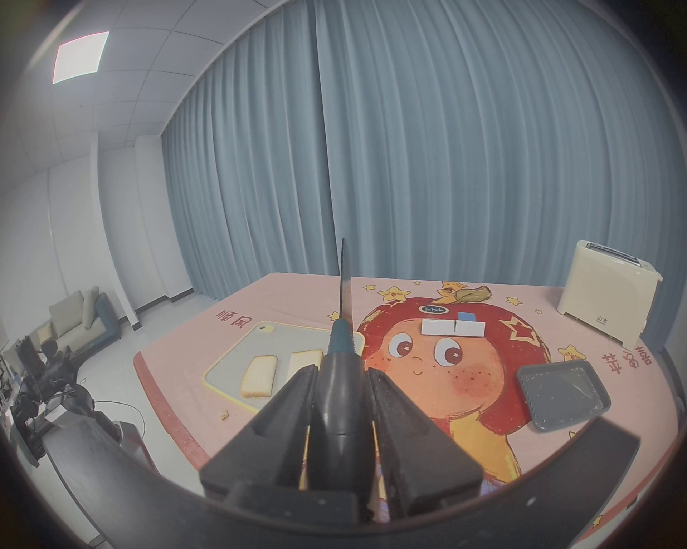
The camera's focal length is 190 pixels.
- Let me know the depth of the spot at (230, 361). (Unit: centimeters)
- 29.3 cm.
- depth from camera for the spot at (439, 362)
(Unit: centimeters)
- 25.1 cm.
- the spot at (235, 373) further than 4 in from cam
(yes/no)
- Yes.
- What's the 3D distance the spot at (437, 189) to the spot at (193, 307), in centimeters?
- 315.6 cm.
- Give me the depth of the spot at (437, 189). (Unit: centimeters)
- 79.8 cm.
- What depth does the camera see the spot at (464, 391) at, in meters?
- 0.197 m.
